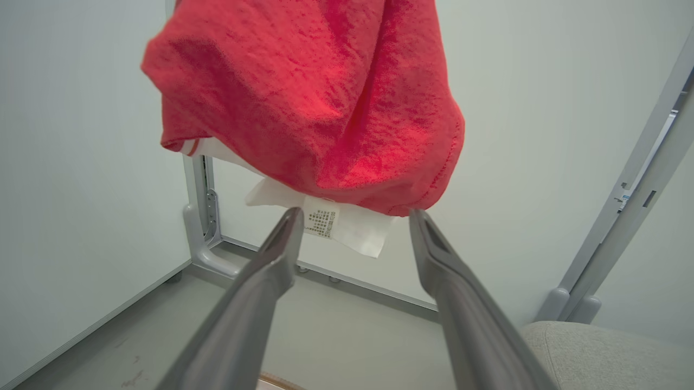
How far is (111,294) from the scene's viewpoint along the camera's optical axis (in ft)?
1.842

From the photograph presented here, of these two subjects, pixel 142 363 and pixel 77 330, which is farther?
pixel 142 363

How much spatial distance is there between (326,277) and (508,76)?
73.5 centimetres

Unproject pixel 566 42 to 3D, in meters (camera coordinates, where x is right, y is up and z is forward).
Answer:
(0.388, 0.268, 0.449)

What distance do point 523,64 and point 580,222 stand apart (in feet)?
1.138

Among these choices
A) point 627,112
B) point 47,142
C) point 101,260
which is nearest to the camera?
point 47,142

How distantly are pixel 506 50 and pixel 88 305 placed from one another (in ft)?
3.148

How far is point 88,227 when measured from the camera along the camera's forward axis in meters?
0.490

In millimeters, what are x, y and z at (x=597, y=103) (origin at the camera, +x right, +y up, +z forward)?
(459, 167, 467)

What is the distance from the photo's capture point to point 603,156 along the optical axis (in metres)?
0.493

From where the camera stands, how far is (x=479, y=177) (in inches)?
22.71

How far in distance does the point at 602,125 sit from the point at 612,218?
19.5 centimetres

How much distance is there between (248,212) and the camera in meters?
0.812

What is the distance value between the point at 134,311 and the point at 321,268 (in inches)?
19.84

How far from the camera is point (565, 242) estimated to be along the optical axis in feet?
1.854

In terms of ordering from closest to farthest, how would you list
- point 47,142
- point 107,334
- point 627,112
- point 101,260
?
point 47,142 → point 627,112 → point 101,260 → point 107,334

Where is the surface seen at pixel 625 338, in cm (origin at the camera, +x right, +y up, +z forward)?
(38.1, -19.7, 34.1)

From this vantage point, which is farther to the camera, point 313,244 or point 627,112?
point 313,244

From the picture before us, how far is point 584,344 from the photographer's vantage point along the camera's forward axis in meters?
0.331

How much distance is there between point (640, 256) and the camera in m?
0.523

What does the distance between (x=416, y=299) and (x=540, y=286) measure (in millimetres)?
300

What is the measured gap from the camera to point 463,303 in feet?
0.224

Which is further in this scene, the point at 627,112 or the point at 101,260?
the point at 101,260
